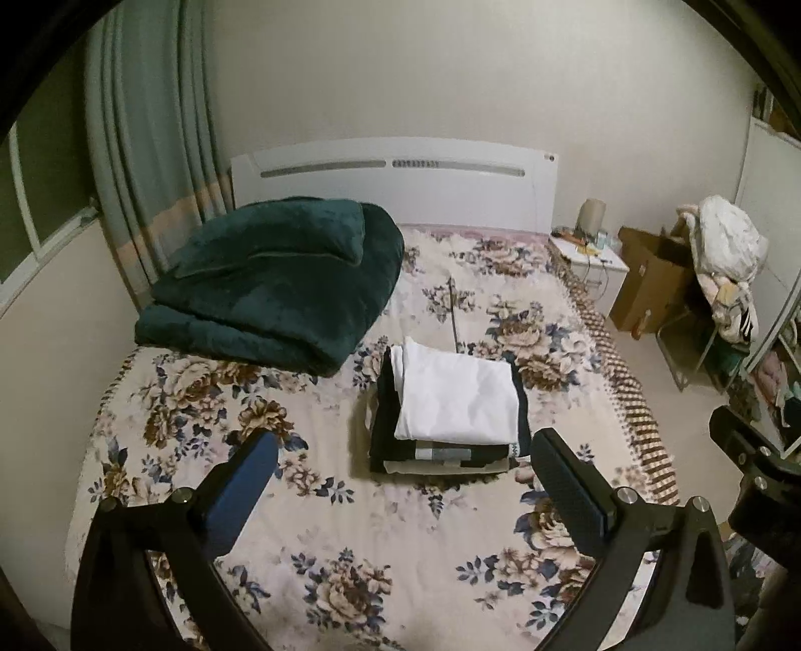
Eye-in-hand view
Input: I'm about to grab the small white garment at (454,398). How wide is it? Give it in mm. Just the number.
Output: 217
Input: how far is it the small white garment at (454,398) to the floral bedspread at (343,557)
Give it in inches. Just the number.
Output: 14.5
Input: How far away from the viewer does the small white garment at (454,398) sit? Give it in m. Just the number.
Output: 0.515
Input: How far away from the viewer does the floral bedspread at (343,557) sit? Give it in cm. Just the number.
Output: 46.4
